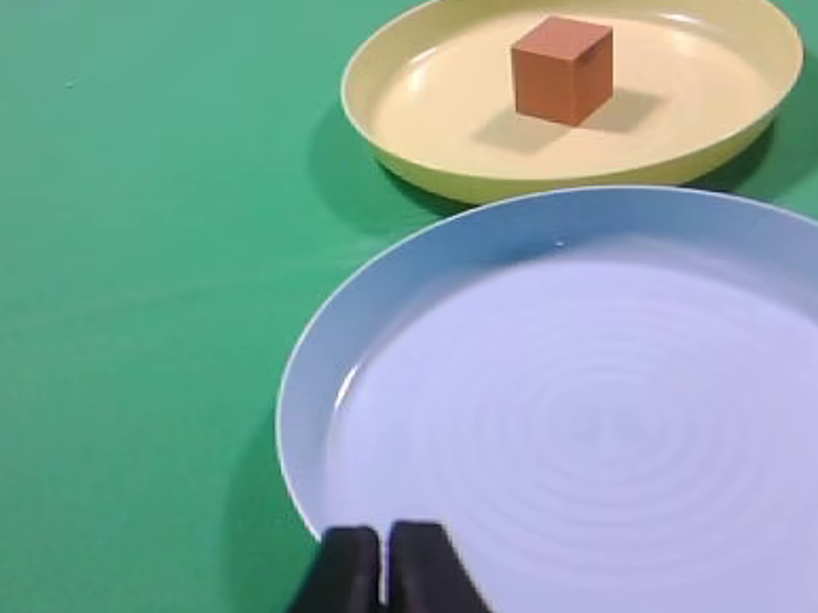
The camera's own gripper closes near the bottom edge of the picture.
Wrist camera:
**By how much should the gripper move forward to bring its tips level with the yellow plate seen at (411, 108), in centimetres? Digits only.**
39.2

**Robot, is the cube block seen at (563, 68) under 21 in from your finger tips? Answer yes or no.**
Yes

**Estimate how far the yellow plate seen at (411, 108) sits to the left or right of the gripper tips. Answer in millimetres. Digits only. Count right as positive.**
+15

